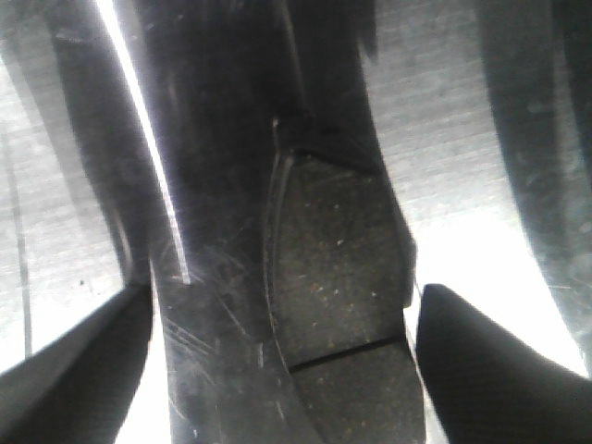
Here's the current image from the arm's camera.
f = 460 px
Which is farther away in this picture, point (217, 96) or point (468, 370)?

point (217, 96)

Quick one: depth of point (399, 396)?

12.8 centimeters

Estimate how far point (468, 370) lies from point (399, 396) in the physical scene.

4.4 centimeters

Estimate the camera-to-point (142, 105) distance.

11.0 centimeters

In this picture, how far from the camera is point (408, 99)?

12.1 centimeters

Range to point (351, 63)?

11.7 centimeters

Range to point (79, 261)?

12.8 centimeters

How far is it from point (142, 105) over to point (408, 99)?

6.7 centimeters

